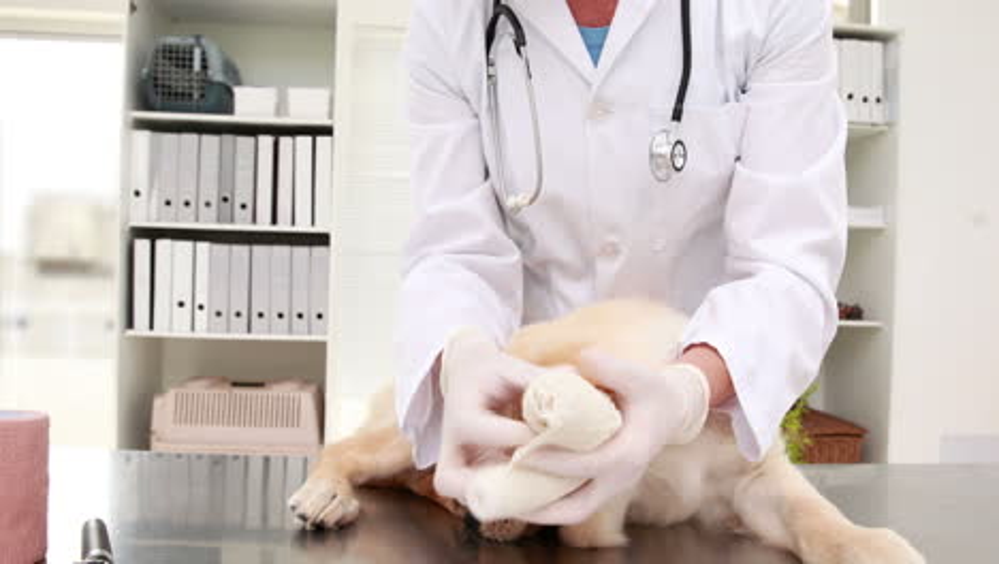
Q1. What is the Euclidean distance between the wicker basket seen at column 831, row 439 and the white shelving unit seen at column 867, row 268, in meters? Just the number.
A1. 0.66

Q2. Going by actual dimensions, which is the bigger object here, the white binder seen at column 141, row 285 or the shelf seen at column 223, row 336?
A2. shelf

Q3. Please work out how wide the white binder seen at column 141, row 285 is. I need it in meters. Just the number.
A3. 0.06

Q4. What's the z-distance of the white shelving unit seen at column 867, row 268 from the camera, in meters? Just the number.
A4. 4.96

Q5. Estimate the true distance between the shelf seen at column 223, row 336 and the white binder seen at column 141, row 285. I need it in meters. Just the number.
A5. 0.33

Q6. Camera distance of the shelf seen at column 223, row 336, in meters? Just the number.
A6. 4.74

